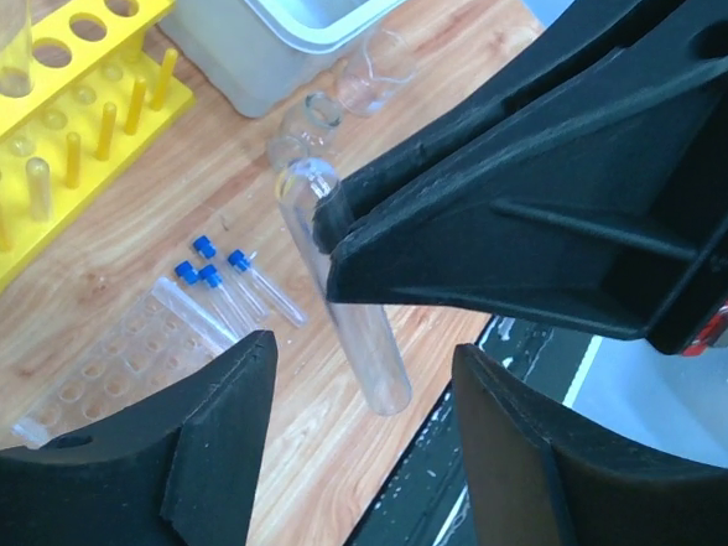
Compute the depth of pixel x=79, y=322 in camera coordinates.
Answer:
about 0.374 m
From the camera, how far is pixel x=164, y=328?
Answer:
about 0.398 m
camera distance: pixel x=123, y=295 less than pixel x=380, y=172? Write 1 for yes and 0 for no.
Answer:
0
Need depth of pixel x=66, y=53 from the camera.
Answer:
about 0.343 m
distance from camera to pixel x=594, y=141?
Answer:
about 0.105 m
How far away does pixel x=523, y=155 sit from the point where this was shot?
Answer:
about 0.099 m
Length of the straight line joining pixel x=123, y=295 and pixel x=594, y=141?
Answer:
about 0.367 m
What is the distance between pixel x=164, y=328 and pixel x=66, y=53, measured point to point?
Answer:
about 0.195 m
